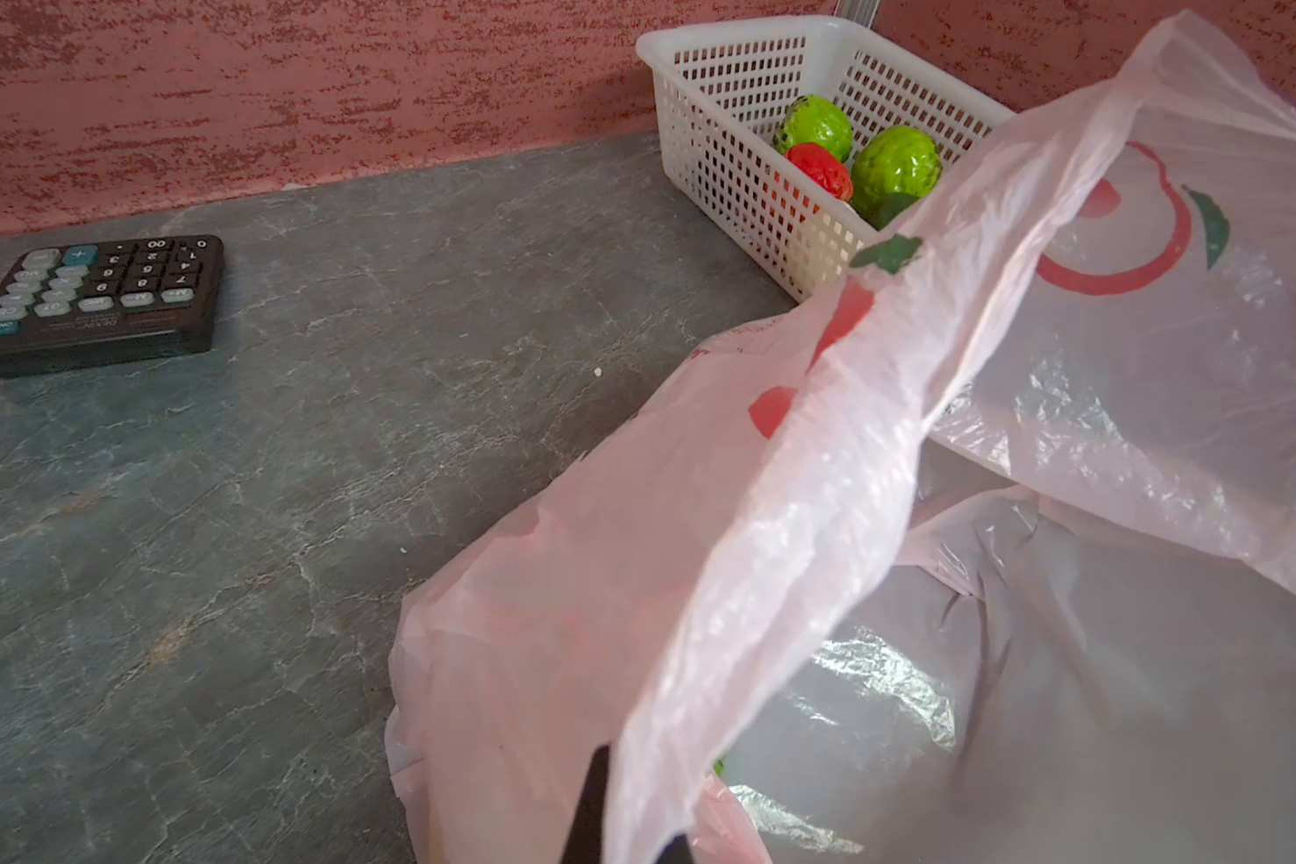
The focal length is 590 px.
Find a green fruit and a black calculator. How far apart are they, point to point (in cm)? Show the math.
Green fruit: pixel (815, 122), depth ≈ 54.1 cm
Black calculator: pixel (114, 301), depth ≈ 36.5 cm
Difference across the image ≈ 52.5 cm
Depth difference = 54.1 − 36.5 = 17.6 cm
Straight-line distance = √(difference across the image² + depth difference²) = √(52.5² + 17.6²) = 55.4 cm
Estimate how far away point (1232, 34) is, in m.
0.456
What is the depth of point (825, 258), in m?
0.417
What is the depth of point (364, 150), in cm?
53.3
